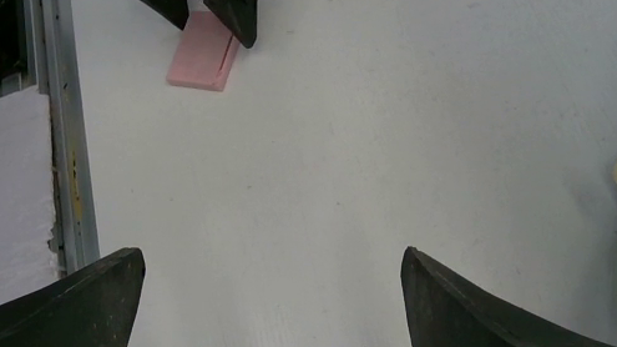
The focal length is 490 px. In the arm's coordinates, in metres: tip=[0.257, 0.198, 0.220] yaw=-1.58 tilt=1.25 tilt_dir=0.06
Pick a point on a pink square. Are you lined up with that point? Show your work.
Pink square: pixel (206, 59)
Going straight down, the gripper lands at: (338, 334)
Offset right in the picture ~ -0.109 m
Offset up in the picture ~ 0.235 m
Picture right, in the arm's axes = (cos(yaw), sin(yaw)) = (cos(-1.58), sin(-1.58)) = (-0.009, -1.000)
Picture up, in the arm's axes = (-sin(yaw), cos(yaw)) = (1.000, -0.009)
Move = offset right * picture right + offset up * picture up = -0.109 * (-0.009, -1.000) + 0.235 * (1.000, -0.009) = (0.236, 0.107) m
New position = tip + move = (0.257, 0.198) + (0.236, 0.107) = (0.493, 0.305) m
Distance to move = sqrt(0.236**2 + 0.107**2) = 0.259 m
Lined up (within 0.02 m)? 0.259 >= 0.02, so no
